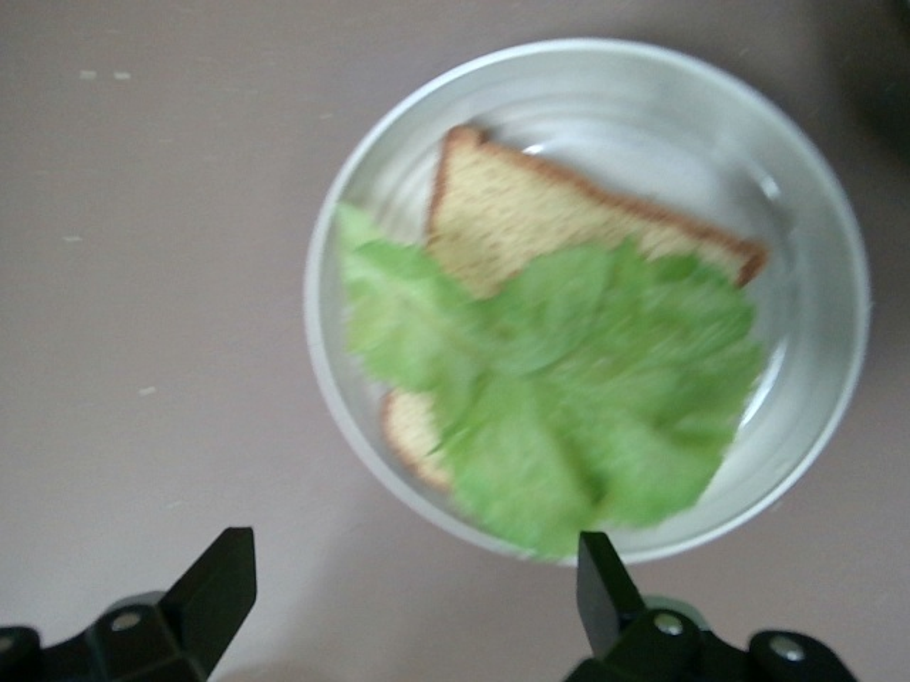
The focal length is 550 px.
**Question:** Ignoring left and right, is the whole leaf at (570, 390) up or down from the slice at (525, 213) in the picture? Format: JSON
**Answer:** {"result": "down"}

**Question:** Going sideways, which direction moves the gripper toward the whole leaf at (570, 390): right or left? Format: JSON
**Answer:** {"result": "right"}

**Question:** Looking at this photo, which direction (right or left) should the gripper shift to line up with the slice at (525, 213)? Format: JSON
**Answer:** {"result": "right"}

